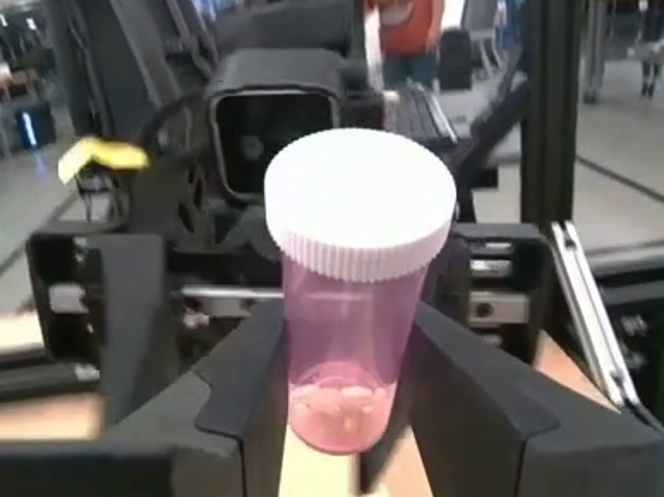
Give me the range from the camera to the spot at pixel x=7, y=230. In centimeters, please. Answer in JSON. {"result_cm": 358.2}
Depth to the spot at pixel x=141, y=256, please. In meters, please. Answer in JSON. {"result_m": 0.173}
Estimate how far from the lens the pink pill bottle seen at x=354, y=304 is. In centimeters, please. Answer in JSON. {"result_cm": 7.9}
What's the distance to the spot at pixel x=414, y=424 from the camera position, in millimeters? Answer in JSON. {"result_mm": 98}
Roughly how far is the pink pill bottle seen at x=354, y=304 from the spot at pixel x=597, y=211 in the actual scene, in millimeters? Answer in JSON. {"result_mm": 3125}
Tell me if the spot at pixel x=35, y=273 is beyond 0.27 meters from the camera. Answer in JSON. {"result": false}
